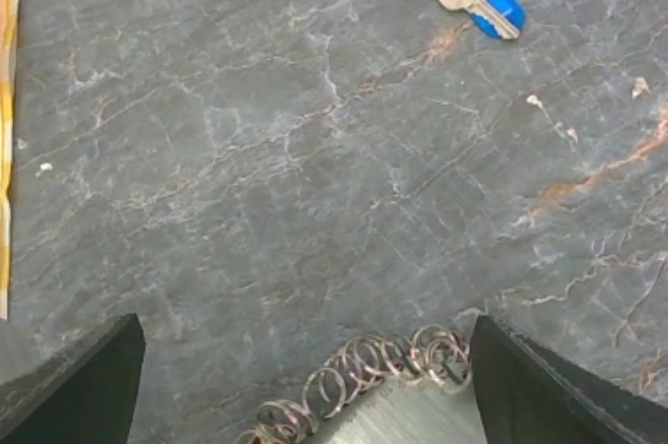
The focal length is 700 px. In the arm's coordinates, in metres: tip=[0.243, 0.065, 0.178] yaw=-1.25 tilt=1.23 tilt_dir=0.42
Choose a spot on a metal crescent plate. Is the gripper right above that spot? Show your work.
Metal crescent plate: at (406, 437)
Spot straight below the gripper: (410, 411)
Gap right in the image ≈ -0.003 m
Gap up in the image ≈ -0.011 m
Image right, in the arm's axes = (cos(yaw), sin(yaw)) = (cos(-1.25), sin(-1.25)) = (0.315, -0.949)
Image up, in the arm's axes = (-sin(yaw), cos(yaw)) = (0.949, 0.315)
Move = gap right · image right + gap up · image up = -0.003 · (0.315, -0.949) + (-0.011) · (0.949, 0.315) = (-0.011, -0.001) m
Goal = tip + move = (0.243, 0.065) + (-0.011, -0.001) = (0.232, 0.064) m
Distance to move = √((-0.011)² + (-0.001)²) = 0.011 m
Lined up (within 0.02 m)? 0.011 < 0.02, so yes
